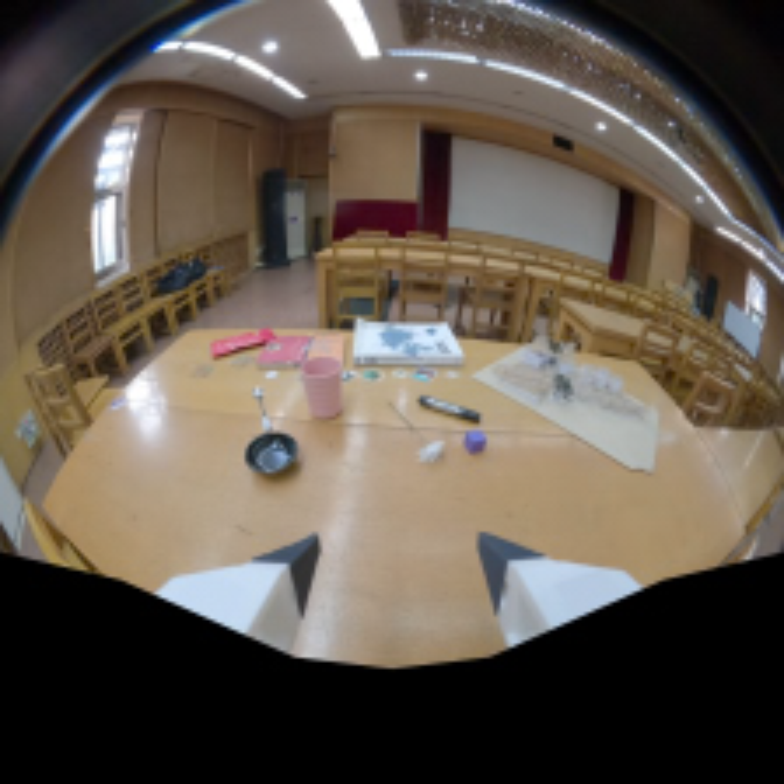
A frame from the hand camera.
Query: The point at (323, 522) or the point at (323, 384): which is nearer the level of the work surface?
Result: The one that's lower is the point at (323, 522).
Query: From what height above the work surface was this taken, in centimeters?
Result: The lens's height over the work surface is 38.9 cm.
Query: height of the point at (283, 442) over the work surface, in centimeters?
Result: Relative to the work surface, the height of the point at (283, 442) is 1.6 cm.
